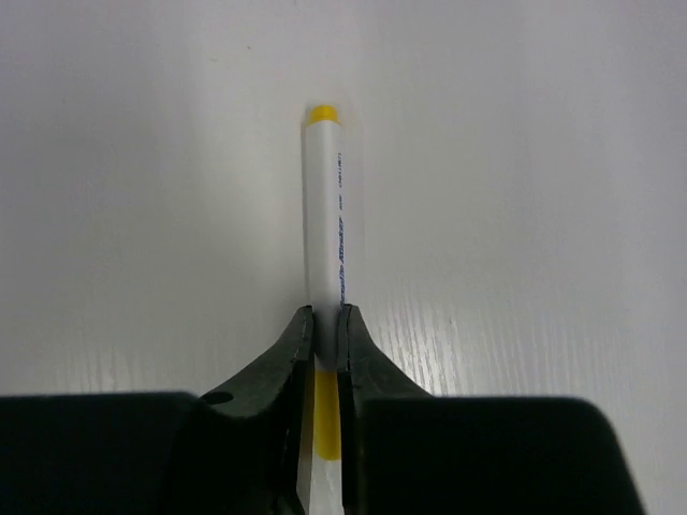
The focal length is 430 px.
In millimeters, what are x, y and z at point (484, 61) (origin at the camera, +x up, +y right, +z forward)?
(77, 54, 162)

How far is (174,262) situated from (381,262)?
7.0cm

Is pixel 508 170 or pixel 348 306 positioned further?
pixel 508 170

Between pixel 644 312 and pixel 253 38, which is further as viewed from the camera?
pixel 644 312

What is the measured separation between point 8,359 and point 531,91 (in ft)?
0.676

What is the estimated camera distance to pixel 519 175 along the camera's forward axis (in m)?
0.163

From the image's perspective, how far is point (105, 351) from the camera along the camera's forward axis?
0.135 meters

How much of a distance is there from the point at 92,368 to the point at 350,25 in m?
0.147

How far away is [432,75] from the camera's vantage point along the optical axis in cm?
15.8

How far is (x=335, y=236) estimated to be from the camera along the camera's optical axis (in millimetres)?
145

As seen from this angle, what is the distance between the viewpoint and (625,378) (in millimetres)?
168

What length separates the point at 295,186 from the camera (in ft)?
0.485

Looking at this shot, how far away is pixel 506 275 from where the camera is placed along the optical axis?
16.0 cm

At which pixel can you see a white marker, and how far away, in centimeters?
(325, 204), 14.5 centimeters

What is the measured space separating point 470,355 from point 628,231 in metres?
0.085

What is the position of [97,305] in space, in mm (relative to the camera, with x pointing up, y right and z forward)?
(-14, -80, 135)

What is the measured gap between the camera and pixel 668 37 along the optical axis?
0.583 ft
